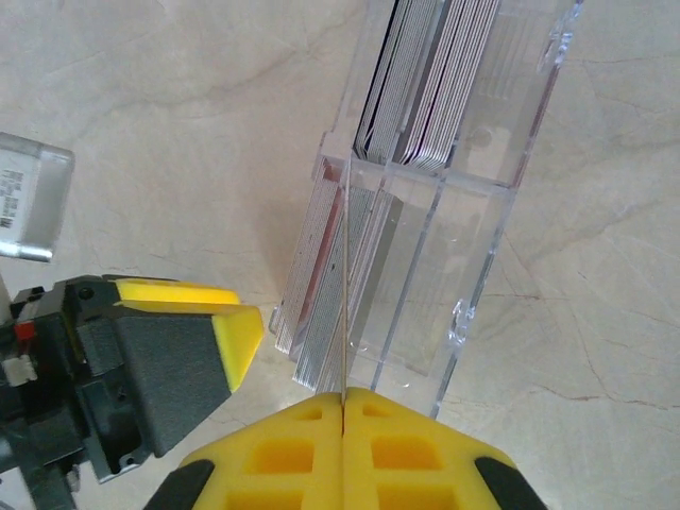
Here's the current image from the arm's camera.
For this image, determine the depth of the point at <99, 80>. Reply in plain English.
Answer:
The camera's distance to the point at <99, 80> comes out to 307 mm.
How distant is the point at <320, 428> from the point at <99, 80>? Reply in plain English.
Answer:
A string stretched from the point at <99, 80> to the point at <320, 428> would measure 332 mm.
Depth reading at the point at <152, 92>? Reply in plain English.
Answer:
The depth of the point at <152, 92> is 290 mm.
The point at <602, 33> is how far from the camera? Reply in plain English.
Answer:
From the lens, the point at <602, 33> is about 197 mm away.
